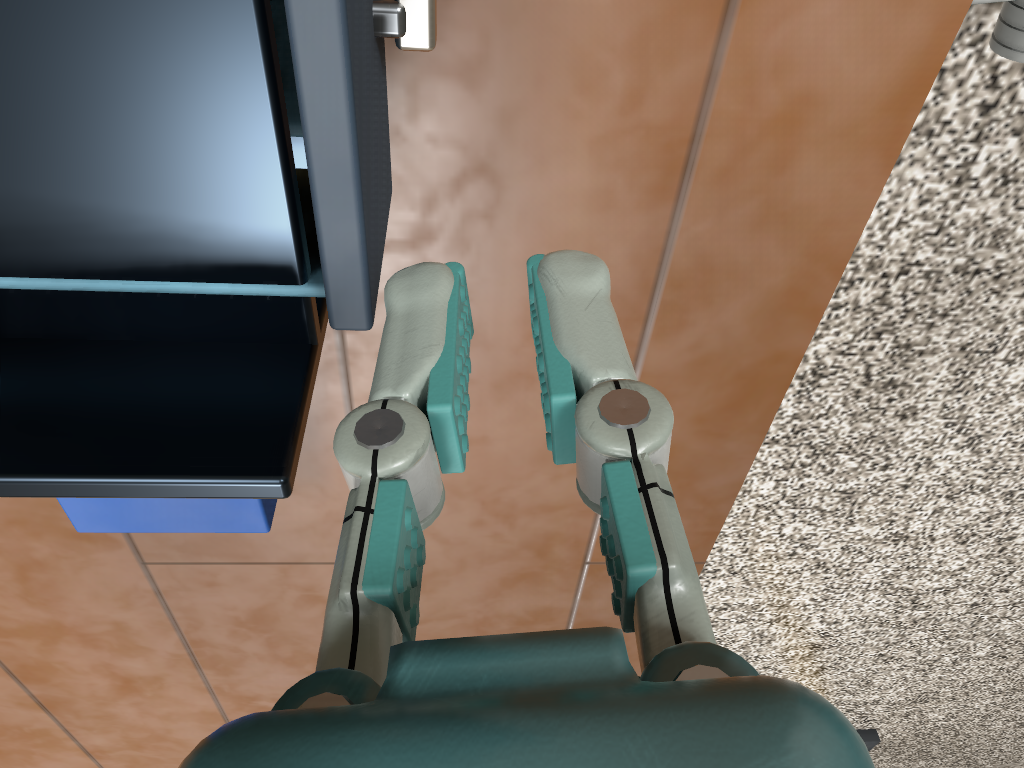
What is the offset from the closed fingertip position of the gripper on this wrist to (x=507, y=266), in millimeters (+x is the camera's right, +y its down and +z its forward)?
(0, -42, 188)

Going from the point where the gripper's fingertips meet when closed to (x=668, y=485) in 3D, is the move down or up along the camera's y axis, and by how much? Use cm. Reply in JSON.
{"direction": "down", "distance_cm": 2.1}

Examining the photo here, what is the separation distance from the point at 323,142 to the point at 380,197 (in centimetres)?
4.7

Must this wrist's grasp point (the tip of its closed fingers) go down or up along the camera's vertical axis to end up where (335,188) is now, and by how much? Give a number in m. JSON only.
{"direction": "up", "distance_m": 0.033}

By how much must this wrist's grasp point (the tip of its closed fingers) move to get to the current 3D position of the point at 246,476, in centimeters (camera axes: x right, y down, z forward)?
(-5.8, 2.9, 4.5)

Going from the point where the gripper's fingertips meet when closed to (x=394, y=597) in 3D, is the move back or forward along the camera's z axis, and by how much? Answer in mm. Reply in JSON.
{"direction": "back", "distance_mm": 38}

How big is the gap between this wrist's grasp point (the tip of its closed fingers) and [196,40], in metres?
0.09

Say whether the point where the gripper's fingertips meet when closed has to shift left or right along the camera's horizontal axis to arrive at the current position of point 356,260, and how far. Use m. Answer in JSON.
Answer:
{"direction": "left", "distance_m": 0.034}

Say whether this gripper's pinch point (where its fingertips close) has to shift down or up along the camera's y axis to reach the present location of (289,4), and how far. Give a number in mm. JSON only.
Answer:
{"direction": "up", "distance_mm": 59}

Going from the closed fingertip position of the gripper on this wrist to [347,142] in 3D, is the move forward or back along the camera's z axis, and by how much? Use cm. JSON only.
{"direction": "forward", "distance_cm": 2.7}

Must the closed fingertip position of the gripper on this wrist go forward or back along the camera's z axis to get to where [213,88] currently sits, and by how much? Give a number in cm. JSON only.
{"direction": "forward", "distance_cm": 2.7}

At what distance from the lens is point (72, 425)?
0.562 feet

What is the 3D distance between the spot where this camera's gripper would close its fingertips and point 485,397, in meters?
0.24

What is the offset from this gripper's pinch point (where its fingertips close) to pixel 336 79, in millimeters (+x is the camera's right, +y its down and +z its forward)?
(-31, -50, 18)

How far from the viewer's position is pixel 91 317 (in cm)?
18.7

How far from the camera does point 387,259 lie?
0.994 feet

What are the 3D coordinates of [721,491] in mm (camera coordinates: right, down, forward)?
(123, 63, 428)

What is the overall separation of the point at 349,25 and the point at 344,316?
6.7 centimetres

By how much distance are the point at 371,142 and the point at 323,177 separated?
2.4 centimetres

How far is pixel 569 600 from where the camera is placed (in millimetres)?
512
